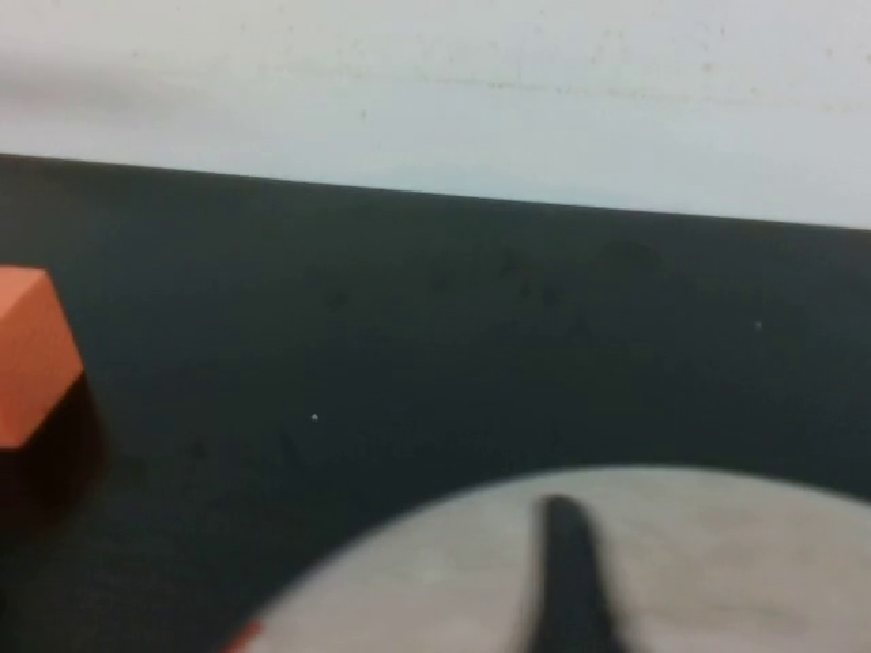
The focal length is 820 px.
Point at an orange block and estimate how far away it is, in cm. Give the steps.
Pixel: (41, 363)
Endpoints: (41, 271), (41, 423)
Size in the image = 423 - 271 = 152 px
Physical size ≈ 4.3 cm
Distance from the camera = focal length * physical size / size in the image = 820 * 4.3 / 152 = 23.2 cm
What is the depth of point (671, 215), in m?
0.32
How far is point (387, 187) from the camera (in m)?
0.36
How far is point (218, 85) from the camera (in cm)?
35.8
